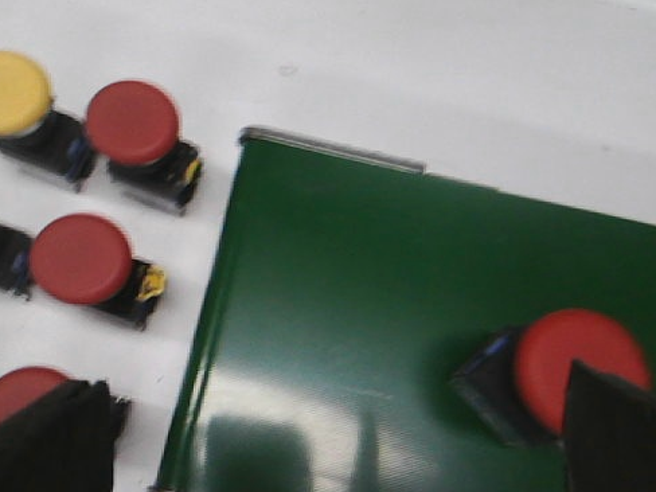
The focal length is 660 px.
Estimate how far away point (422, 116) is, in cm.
36.5
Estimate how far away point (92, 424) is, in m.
0.095
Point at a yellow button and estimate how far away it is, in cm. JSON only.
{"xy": [3, 90], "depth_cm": 26.8}
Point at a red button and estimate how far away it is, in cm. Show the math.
Pixel: (131, 117)
Edges: (94, 97), (171, 148)
Size in the image = sqrt((171 - 94)**2 + (148 - 97)**2) = 92 px
True size ~ 3.7 cm
Depth = focal length * true size / size in the image = 660 * 3.7 / 92 = 26.5 cm
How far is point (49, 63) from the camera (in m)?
0.353
